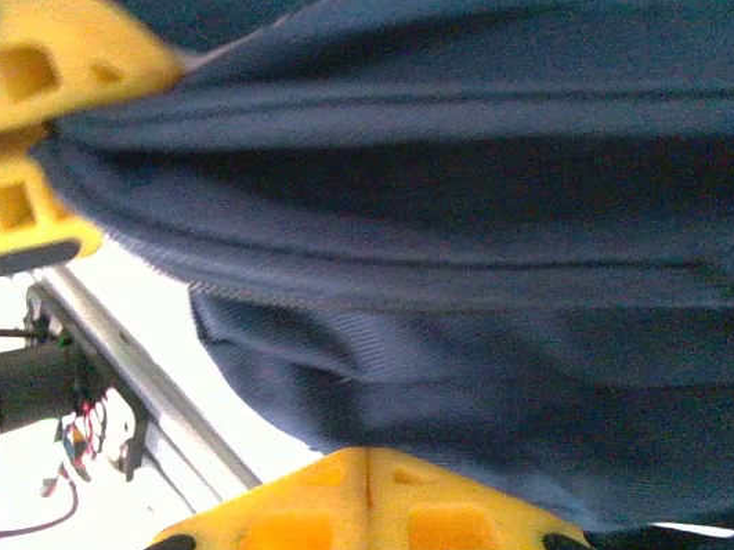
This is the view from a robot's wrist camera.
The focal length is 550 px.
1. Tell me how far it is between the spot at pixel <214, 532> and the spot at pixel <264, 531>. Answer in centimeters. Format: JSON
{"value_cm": 0.8}
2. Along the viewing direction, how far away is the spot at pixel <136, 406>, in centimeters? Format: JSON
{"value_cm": 37.5}
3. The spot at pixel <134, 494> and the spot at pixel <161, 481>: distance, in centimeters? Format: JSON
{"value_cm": 4.4}
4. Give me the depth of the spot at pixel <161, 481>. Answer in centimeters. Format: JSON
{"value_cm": 37.0}
